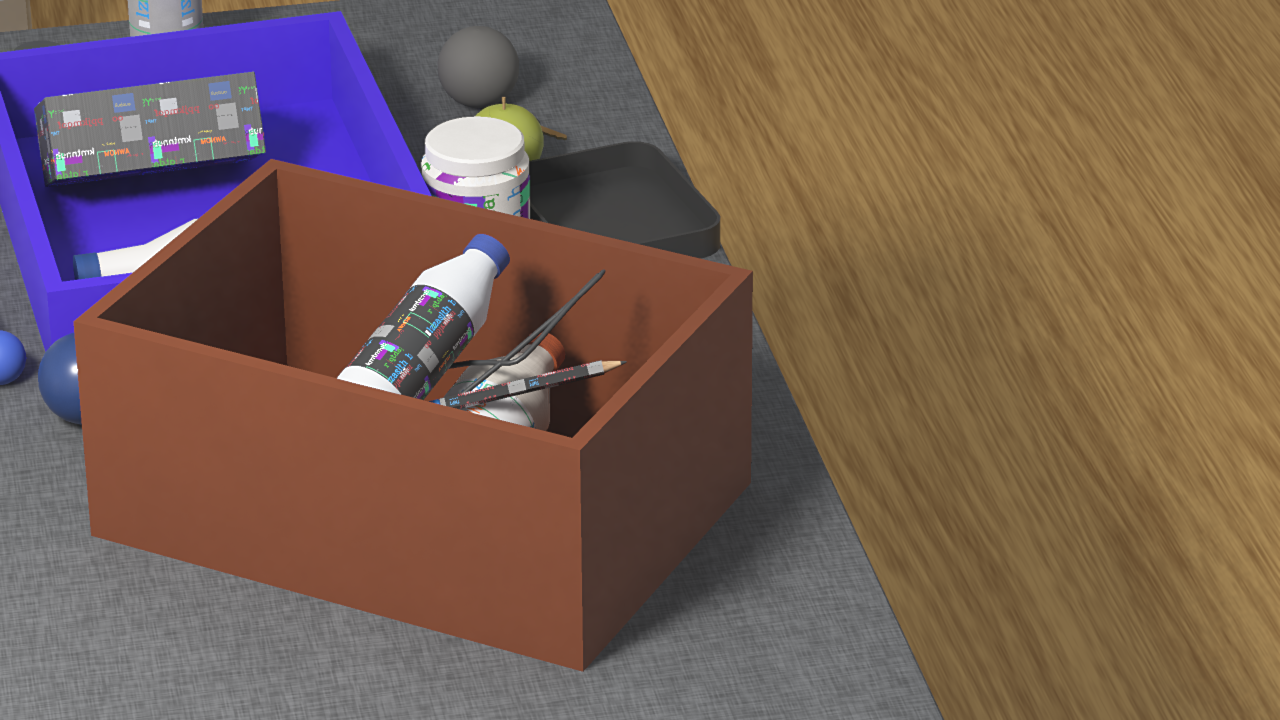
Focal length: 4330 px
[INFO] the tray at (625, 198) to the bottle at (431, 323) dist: 1.7 feet
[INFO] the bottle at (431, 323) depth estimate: 9.5 feet
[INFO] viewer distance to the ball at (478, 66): 11.5 feet
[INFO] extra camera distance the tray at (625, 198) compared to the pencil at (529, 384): 1.6 feet
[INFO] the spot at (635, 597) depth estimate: 9.5 feet
